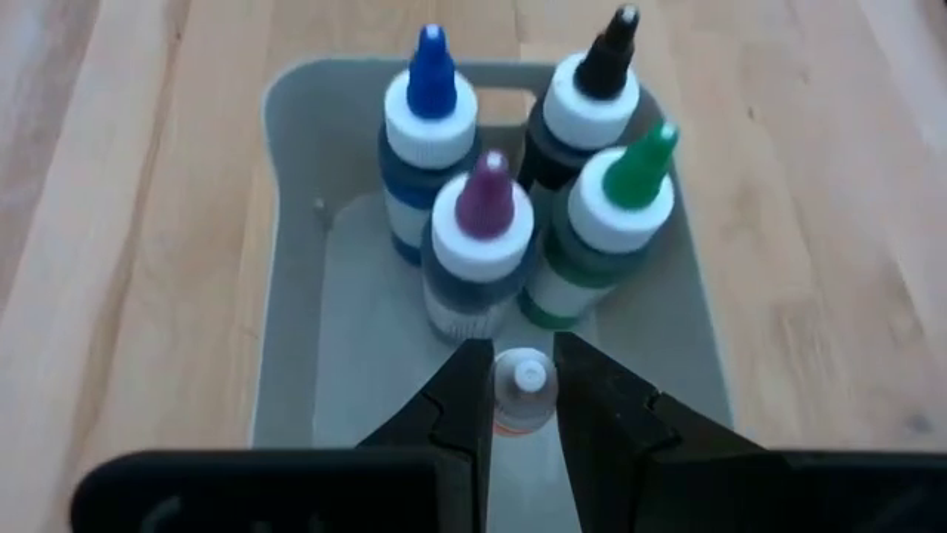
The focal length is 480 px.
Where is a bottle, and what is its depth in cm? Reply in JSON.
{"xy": [610, 213], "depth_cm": 13.1}
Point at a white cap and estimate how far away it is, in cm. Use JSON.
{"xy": [586, 123], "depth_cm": 14.4}
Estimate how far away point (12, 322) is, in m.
0.199
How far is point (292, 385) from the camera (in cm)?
17.3
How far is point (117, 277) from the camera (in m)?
0.210
